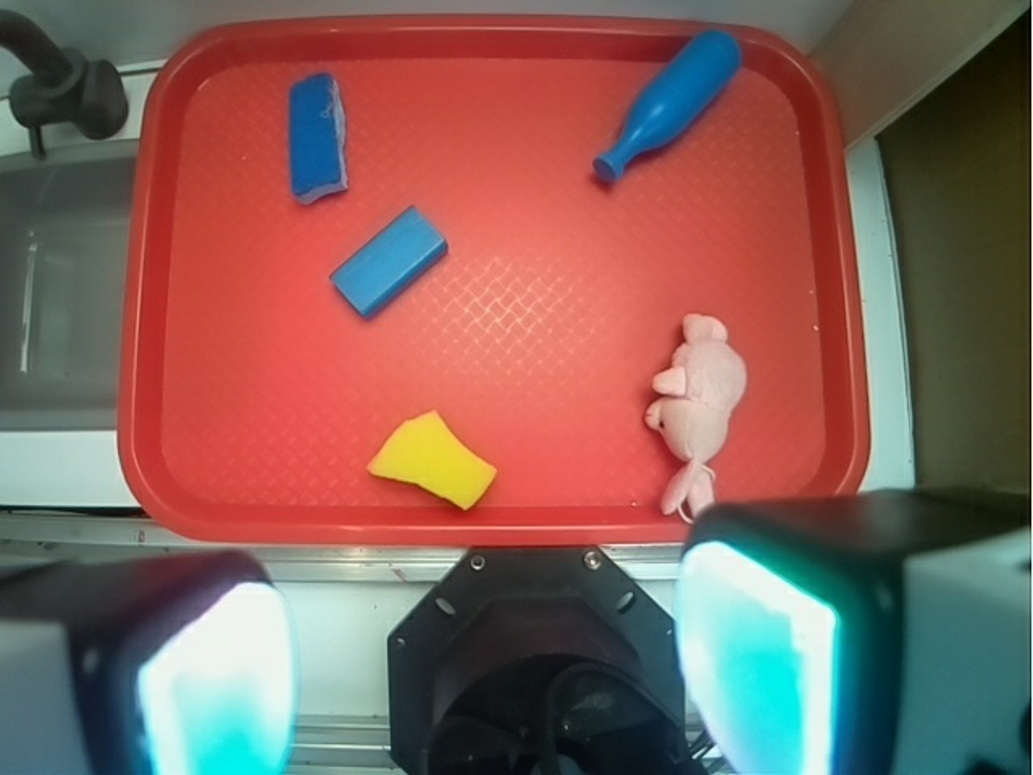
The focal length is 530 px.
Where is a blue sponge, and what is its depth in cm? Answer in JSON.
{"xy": [315, 139], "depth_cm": 29.0}
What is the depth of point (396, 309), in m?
0.29
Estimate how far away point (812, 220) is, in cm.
30.6
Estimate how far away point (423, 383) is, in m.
0.29
